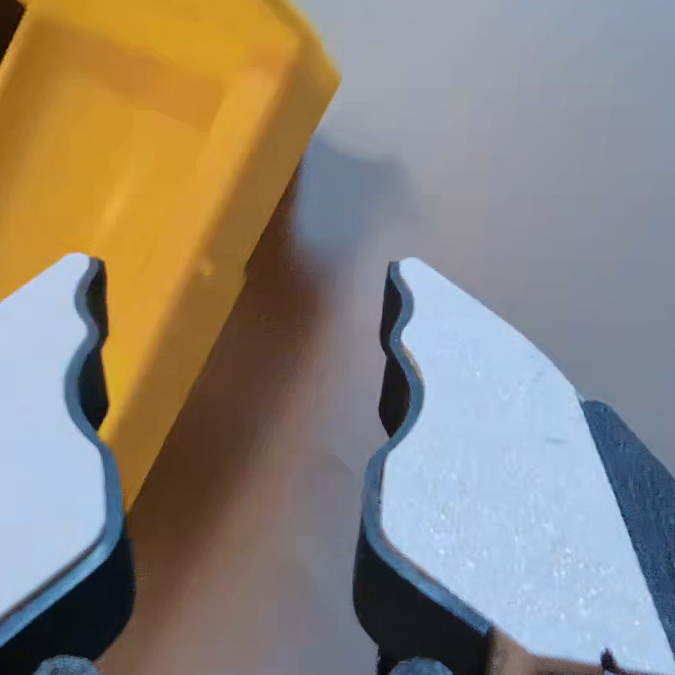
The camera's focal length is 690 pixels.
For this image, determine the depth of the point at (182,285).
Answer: The point at (182,285) lies at roughly 16.4 centimetres from the camera.
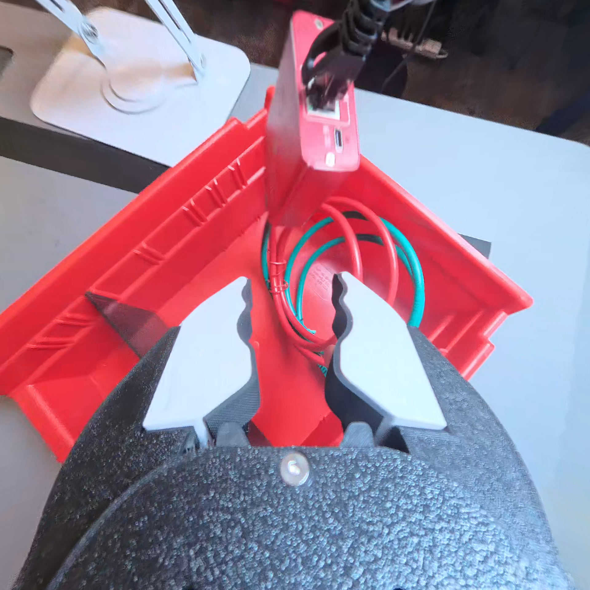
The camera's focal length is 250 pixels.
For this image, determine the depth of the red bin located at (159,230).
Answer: The red bin located at (159,230) lies at roughly 18.0 centimetres from the camera.
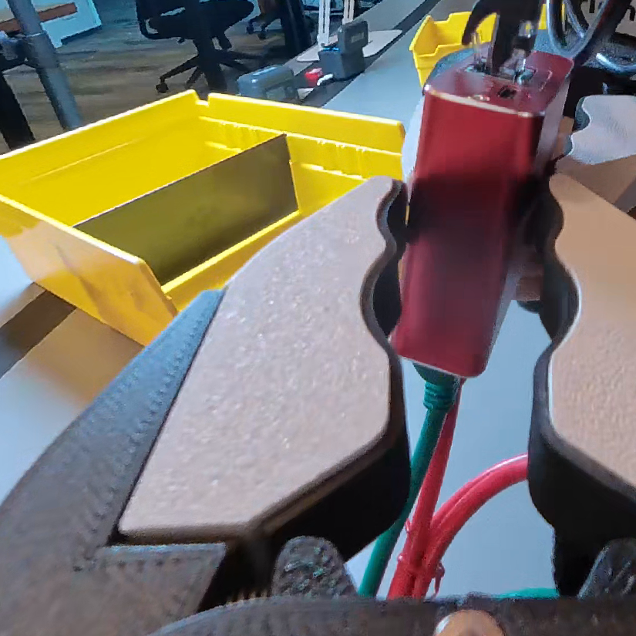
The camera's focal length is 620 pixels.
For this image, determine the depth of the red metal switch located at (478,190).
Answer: The red metal switch located at (478,190) lies at roughly 11.4 centimetres from the camera.
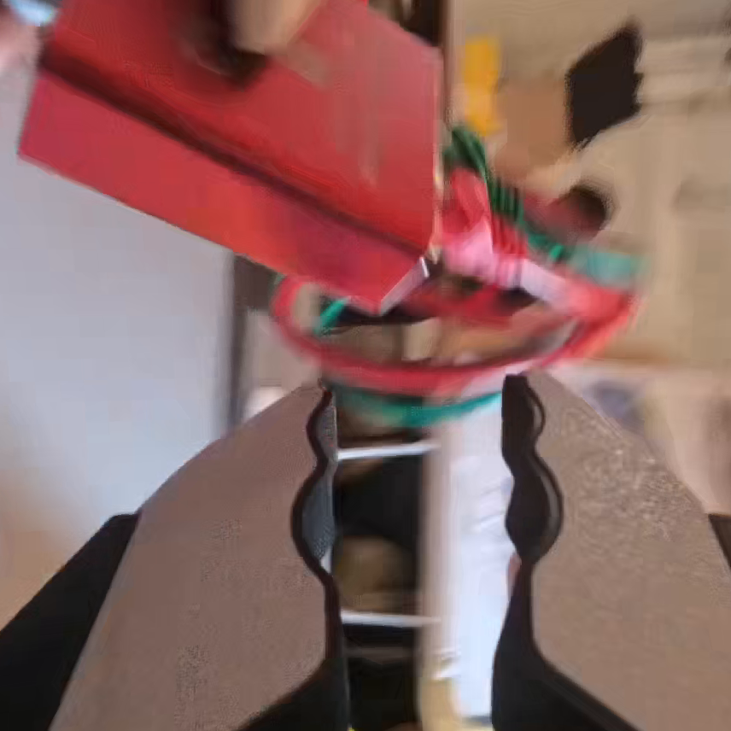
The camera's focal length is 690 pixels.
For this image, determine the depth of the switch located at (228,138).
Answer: The switch located at (228,138) lies at roughly 11.0 centimetres from the camera.
